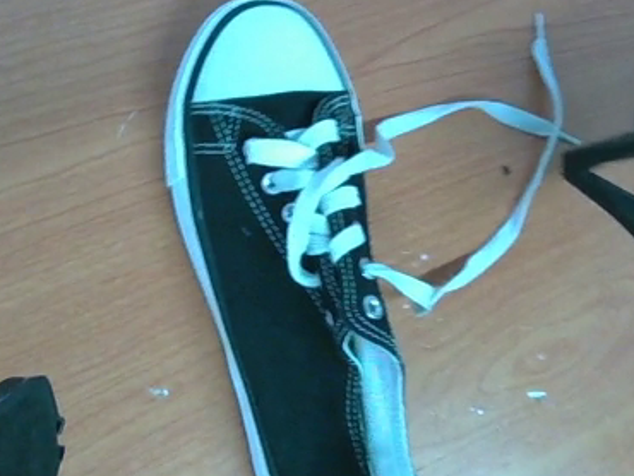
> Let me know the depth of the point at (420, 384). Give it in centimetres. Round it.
34cm
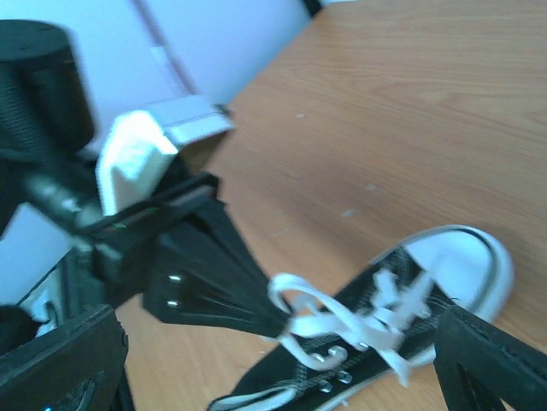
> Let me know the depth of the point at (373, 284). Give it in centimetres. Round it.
27cm
